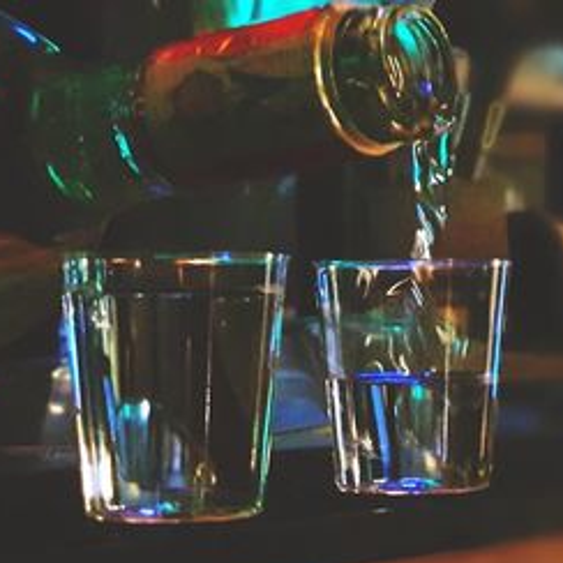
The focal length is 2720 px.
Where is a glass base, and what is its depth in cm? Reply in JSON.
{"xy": [171, 515], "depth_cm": 61.3}
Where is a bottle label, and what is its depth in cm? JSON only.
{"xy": [238, 102], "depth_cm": 55.4}
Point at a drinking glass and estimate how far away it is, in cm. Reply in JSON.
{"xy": [174, 381], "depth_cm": 61.3}
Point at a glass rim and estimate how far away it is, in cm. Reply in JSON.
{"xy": [178, 257], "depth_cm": 61.1}
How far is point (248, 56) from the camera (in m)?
0.55
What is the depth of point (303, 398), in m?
0.66
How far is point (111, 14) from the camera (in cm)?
65.7
